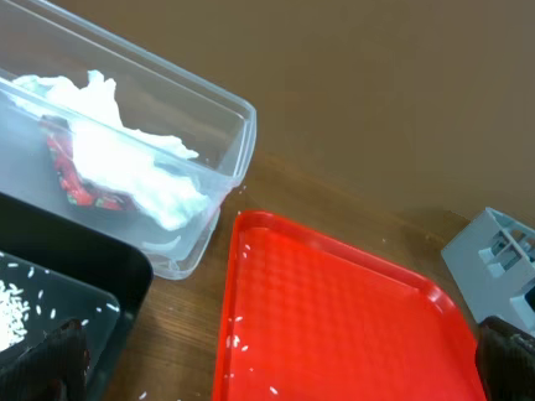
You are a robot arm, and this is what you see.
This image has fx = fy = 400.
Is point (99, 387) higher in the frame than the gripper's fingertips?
no
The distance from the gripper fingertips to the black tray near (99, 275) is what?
22.7 cm
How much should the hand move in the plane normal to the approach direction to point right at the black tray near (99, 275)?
13.0 cm to the left, 10.1 cm down
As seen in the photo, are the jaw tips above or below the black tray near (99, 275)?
below
